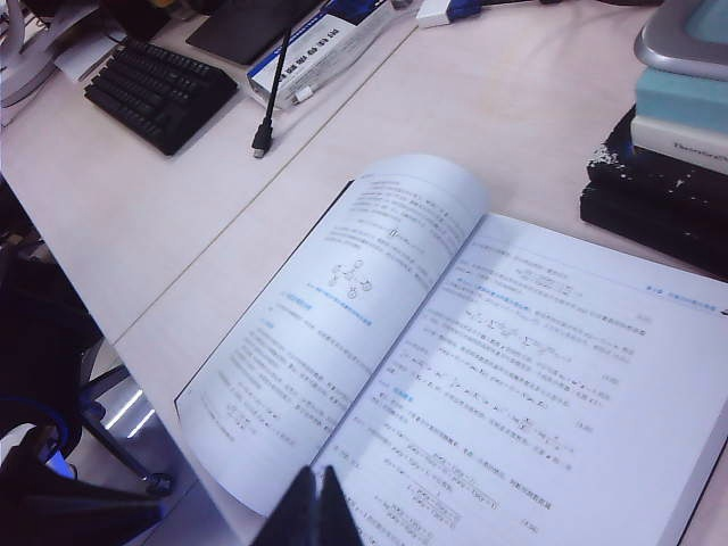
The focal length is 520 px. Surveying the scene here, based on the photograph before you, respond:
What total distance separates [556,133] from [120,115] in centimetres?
64.4

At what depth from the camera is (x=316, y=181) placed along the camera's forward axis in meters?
0.54

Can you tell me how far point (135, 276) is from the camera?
22.89 inches

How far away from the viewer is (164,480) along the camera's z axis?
4.311 ft

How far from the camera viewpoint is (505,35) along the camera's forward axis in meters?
0.53

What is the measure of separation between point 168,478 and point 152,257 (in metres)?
0.95

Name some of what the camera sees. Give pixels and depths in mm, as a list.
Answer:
- keyboard (159, 91): 749 mm

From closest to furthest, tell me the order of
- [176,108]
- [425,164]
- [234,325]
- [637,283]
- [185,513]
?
[637,283] → [425,164] → [234,325] → [176,108] → [185,513]

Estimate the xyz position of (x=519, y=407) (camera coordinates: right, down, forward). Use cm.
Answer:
(8.8, 8.0, 30.6)

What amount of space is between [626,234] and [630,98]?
0.14 metres

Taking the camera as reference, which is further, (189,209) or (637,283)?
(189,209)

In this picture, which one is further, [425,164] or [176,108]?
[176,108]

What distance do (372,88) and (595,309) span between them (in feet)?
1.23

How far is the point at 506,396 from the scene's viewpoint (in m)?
0.31

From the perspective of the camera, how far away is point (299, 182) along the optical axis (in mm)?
546

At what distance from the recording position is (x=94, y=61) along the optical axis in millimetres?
1042

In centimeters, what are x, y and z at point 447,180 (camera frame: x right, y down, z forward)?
(5.5, -6.4, 36.6)

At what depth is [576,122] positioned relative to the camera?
16.87 inches
